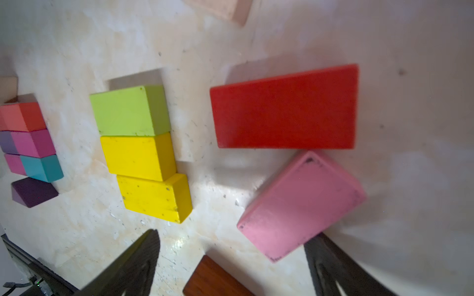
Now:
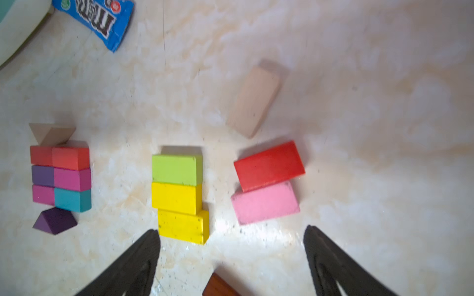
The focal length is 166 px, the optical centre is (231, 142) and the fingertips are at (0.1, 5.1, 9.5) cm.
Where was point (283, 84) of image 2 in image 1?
out of view
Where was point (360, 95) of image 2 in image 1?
out of view
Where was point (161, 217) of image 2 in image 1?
[122, 186]
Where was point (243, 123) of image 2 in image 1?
out of view
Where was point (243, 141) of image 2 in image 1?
[226, 39]
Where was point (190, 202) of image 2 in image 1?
[152, 162]
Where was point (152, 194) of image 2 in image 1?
[105, 154]
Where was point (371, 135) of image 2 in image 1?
out of view
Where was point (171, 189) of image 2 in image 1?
[124, 145]
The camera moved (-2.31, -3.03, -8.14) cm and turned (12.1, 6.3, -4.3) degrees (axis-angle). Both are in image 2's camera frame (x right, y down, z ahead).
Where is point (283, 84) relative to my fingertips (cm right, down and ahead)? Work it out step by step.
Same point in image 1: out of view, so can't triangulate
Depth ≈ 16.4 cm
Right of the camera ≈ 5.2 cm
Down from the camera ≈ -5.4 cm
From the fingertips = (right, down, depth) − fingertips = (5.2, -5.4, 16.4) − (0.1, 5.1, 9.5) = (5.1, -10.5, 6.9) cm
Would the fingertips close on that exact spot? no
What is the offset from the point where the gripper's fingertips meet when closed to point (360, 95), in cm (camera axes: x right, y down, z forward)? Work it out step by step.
Same point in image 1: out of view, so can't triangulate
Depth ≈ 14.4 cm
Right of the camera ≈ 11.3 cm
Down from the camera ≈ -3.8 cm
From the fingertips = (right, down, depth) − fingertips = (11.3, -3.8, 14.4) − (0.1, 5.1, 9.5) = (11.2, -8.9, 4.9) cm
Would the fingertips close on that exact spot? no
